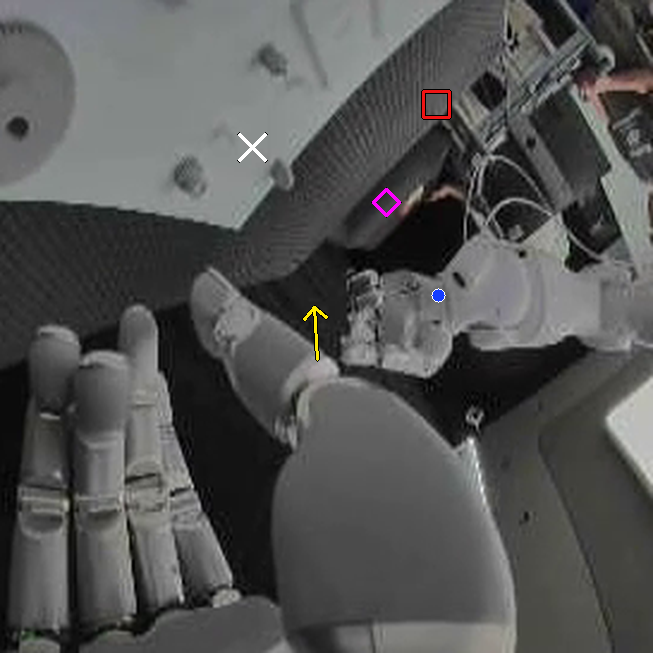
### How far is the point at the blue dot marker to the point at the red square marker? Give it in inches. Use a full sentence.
Measured point to point, the point at the blue dot marker and the point at the red square marker are 16.6 inches apart.

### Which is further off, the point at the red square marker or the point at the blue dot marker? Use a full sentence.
Between the point at the blue dot marker and the point at the red square marker, the one that lies farther from the camera is the point at the red square marker.

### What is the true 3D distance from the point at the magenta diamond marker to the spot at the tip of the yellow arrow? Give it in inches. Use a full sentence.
The real-world distance between the point at the magenta diamond marker and the spot at the tip of the yellow arrow is approximately 22.6 inches.

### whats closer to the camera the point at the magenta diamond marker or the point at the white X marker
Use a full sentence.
The point at the magenta diamond marker and the point at the white X marker differ in depth, and the closer of them is the point at the white X marker.

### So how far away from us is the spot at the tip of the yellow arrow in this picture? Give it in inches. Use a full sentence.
The depth of the spot at the tip of the yellow arrow is 69.5 inches.

